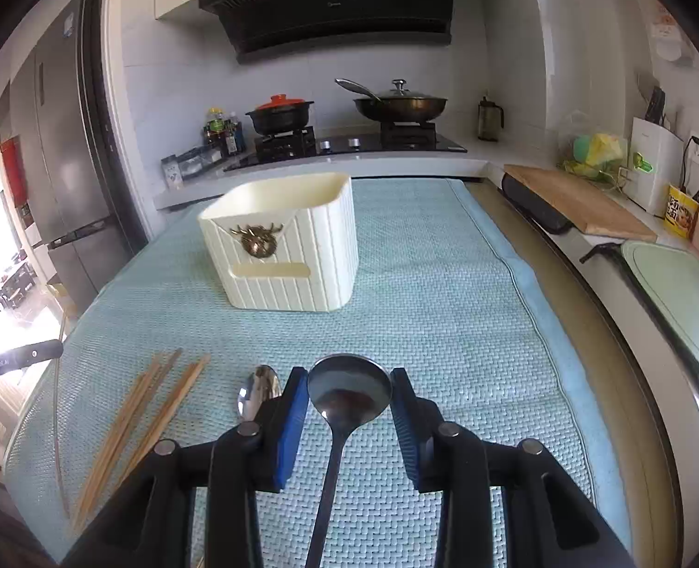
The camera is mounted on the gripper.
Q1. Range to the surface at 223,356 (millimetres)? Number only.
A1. 273

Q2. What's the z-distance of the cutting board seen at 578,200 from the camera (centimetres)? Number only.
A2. 35.5

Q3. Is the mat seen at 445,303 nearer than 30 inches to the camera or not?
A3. yep

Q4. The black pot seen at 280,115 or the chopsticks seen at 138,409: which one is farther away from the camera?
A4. black pot

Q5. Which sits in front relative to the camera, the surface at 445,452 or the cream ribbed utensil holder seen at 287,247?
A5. surface at 445,452

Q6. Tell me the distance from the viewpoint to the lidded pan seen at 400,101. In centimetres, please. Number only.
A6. 71.3

